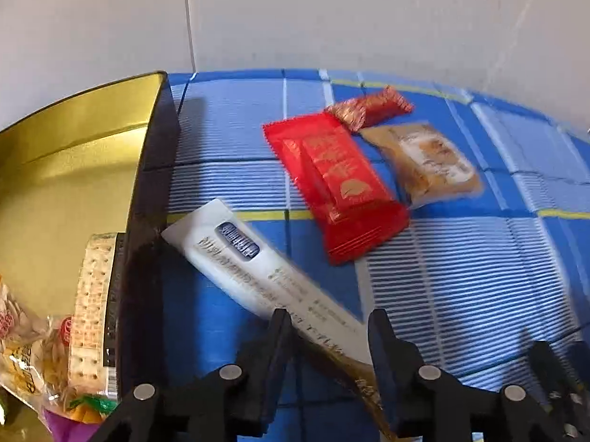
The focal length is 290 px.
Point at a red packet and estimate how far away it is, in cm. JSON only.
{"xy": [358, 213], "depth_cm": 16.7}
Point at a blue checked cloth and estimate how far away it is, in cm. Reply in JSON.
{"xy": [555, 256], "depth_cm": 19.4}
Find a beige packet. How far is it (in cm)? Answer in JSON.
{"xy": [431, 168], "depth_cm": 17.8}
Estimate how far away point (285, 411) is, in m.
0.123
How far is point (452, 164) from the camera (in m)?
0.187
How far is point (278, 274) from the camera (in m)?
0.150
